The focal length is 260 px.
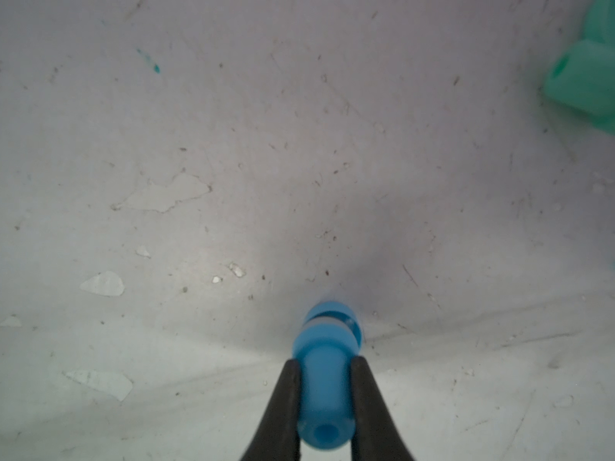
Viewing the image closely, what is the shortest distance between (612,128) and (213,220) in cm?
15.4

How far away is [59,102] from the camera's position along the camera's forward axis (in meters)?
0.103

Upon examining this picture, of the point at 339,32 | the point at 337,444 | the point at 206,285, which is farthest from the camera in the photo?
the point at 206,285

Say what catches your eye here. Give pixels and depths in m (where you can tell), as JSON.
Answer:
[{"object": "blue stamp", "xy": [324, 403], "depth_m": 0.074}, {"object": "cap", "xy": [329, 310]}, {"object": "teal stamp", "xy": [605, 88], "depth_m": 0.079}]

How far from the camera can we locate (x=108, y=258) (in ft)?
0.379

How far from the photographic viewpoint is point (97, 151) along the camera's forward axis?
106mm

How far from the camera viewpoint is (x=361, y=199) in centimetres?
10.7

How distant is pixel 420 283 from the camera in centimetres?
11.4

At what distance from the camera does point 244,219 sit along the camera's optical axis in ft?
0.361

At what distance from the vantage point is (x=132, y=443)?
0.136m

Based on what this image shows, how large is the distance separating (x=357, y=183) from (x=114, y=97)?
0.322 feet

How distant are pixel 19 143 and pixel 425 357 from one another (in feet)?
0.625

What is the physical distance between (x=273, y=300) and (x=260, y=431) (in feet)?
0.178

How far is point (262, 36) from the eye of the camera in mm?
95

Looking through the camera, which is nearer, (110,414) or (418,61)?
(418,61)

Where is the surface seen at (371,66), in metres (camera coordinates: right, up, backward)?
(0.025, 0.058, -0.096)

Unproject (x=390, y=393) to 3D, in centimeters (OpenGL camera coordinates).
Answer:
(4.1, -7.4, -12.6)

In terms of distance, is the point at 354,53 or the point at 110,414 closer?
the point at 354,53
